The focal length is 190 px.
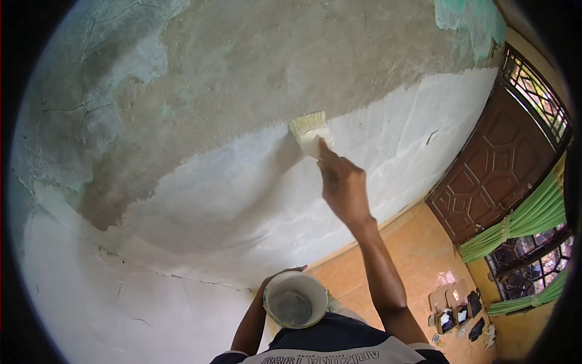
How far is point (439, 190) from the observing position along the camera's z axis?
5.413 feet

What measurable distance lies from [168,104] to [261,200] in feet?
1.077

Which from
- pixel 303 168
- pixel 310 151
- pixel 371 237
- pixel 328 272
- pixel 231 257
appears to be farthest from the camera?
pixel 328 272

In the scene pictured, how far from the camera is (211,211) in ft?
1.352

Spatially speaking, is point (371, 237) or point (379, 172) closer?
point (371, 237)

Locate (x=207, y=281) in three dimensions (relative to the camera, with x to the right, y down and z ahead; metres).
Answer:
(-0.435, 0.469, 0.774)

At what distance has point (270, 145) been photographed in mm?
353

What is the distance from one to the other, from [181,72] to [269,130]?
0.612 ft

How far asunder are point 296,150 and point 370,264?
0.911ft

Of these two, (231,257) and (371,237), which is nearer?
(371,237)

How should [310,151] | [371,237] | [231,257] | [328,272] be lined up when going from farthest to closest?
[328,272] → [231,257] → [310,151] → [371,237]

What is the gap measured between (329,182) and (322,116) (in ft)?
0.435

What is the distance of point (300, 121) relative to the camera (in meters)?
0.333

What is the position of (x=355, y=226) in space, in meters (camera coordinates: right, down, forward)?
(0.103, 0.064, 0.296)

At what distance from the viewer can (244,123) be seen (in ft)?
0.947

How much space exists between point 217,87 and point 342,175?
0.771 ft

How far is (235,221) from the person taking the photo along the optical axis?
1.622 ft

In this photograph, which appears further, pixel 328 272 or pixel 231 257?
pixel 328 272

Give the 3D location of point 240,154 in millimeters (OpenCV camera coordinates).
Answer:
(-100, -63, 333)

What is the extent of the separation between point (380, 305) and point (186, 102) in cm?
51.9

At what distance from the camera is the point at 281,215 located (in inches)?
23.41

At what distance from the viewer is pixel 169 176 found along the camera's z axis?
28.7 cm

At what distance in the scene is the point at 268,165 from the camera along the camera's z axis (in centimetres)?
39.5
